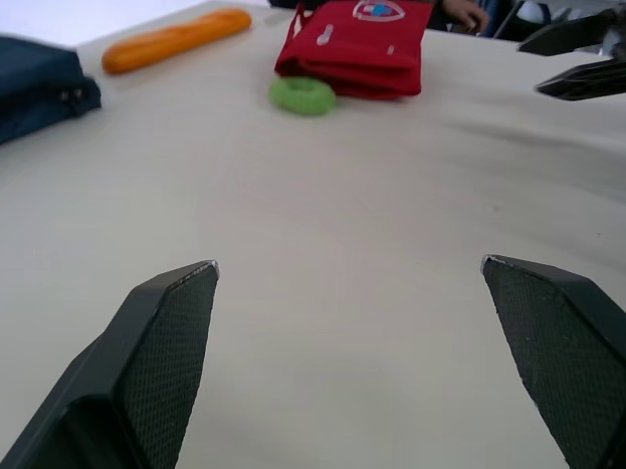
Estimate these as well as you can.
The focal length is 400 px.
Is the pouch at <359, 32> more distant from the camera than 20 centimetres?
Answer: yep
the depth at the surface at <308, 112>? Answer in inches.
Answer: Close to 16.0 inches.
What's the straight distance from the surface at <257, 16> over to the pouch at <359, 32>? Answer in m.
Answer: roughly 0.376 metres
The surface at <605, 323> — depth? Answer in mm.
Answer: Its depth is about 63 millimetres.
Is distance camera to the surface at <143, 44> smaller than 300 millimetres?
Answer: nope
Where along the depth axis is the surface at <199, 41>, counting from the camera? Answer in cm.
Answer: 56.8 centimetres.
